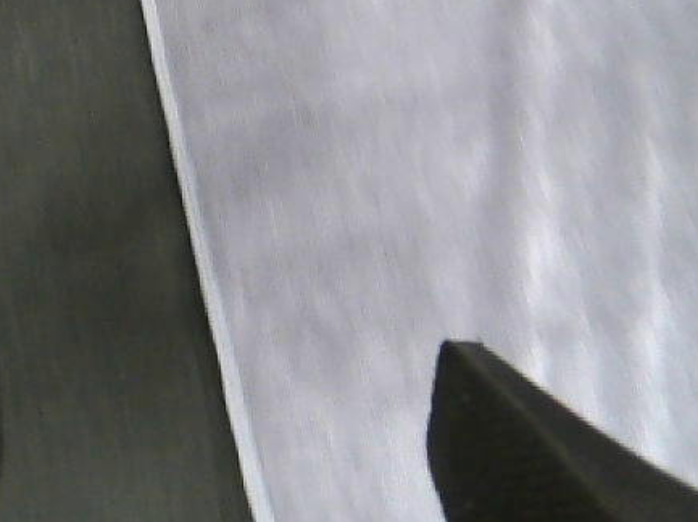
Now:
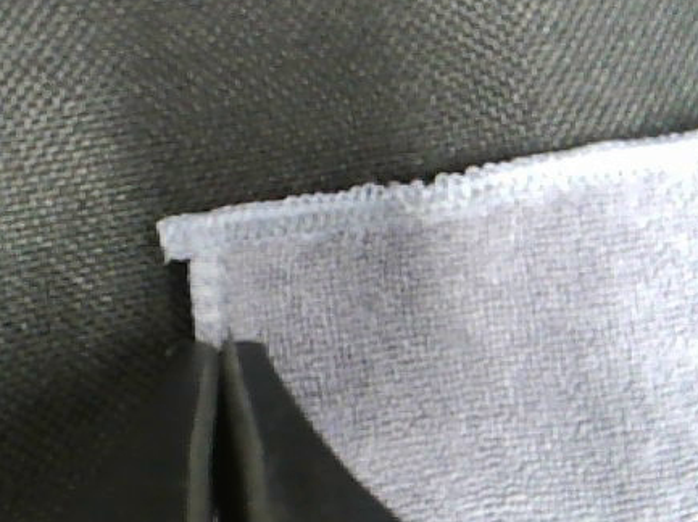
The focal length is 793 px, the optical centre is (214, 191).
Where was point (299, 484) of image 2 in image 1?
on the gripper
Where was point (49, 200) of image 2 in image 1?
out of view
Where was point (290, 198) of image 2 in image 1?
out of view
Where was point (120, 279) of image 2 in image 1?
out of view
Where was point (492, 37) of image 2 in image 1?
out of view
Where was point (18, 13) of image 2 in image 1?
out of view
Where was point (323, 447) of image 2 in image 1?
on the gripper
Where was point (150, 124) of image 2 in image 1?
out of view
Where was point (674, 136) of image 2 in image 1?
out of view
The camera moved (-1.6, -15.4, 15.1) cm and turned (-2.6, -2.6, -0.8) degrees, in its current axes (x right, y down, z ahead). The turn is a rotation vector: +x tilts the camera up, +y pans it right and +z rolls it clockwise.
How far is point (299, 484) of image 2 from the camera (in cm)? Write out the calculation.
Match in image 1: it moves with the camera, so can't triangulate
Estimated depth ≈ 7.9 cm
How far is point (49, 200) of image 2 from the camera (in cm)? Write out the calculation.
Match in image 1: out of view, so can't triangulate
Estimated depth ≈ 12.8 cm
